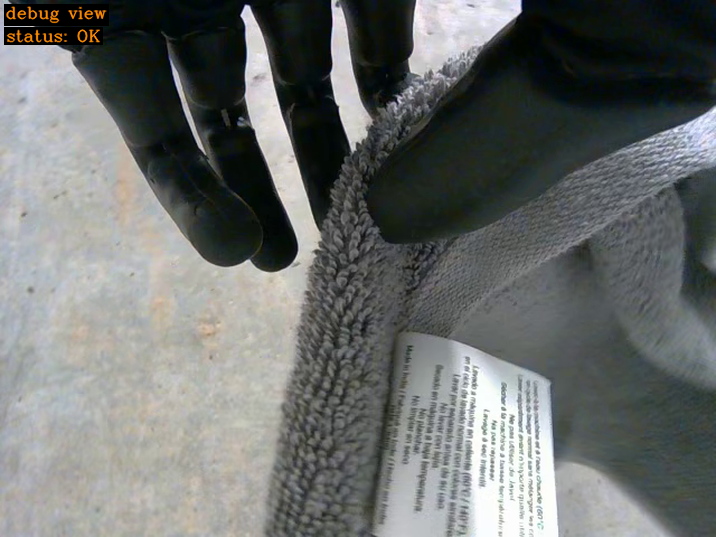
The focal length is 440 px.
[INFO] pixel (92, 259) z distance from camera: 52cm
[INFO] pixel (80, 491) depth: 47cm
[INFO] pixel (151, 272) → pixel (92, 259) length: 7cm
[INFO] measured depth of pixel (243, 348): 55cm
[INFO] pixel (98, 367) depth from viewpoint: 50cm
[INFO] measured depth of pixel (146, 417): 50cm
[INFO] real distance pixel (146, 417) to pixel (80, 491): 10cm
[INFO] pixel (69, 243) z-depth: 52cm
